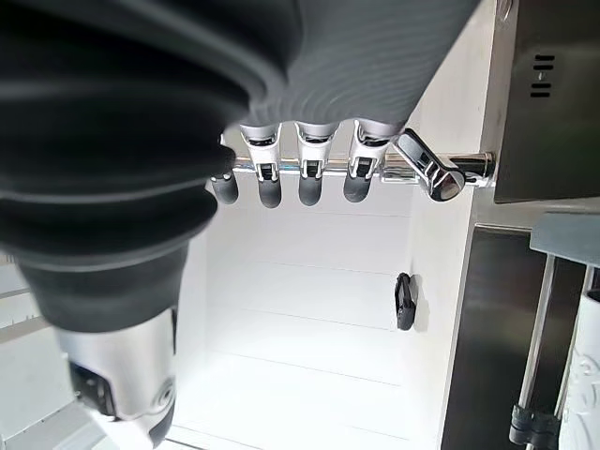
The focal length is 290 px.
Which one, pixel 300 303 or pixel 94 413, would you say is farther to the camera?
pixel 300 303

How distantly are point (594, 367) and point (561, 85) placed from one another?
0.296m

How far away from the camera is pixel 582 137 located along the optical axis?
0.322 m

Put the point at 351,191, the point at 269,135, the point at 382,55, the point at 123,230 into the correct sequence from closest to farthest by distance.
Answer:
the point at 123,230 → the point at 382,55 → the point at 269,135 → the point at 351,191

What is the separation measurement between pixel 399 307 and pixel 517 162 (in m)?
0.554

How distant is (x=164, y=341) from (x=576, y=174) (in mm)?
448

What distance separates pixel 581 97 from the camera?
317 millimetres

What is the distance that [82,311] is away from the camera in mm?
54

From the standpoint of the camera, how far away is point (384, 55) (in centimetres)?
7.3

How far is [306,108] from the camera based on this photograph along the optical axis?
0.093m

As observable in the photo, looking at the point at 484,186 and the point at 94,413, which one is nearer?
the point at 94,413

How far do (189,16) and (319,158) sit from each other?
12.2 cm

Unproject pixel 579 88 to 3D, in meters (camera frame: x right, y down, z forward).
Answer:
(0.320, -0.165, 0.316)

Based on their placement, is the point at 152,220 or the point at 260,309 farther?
the point at 260,309

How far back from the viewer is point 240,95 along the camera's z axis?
0.063m

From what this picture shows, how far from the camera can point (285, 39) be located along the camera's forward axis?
2.39 inches

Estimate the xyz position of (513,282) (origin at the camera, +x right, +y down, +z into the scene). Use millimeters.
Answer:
(313, 59, 409)

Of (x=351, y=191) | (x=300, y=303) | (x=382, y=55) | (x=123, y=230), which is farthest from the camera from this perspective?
(x=300, y=303)

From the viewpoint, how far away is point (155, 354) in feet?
0.209

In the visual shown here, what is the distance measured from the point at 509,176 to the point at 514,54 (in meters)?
0.136

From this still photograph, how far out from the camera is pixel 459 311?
1.470ft

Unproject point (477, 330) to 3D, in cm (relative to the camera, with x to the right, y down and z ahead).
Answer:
(28.2, 13.4, 43.8)

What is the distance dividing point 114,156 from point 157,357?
4.3 centimetres
